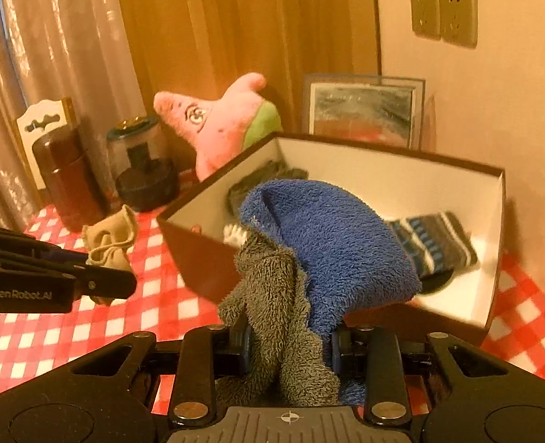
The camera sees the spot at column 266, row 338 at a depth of 10.5 centimetres.
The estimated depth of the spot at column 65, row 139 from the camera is 51.2 centimetres.
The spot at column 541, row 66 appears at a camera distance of 25.4 centimetres.
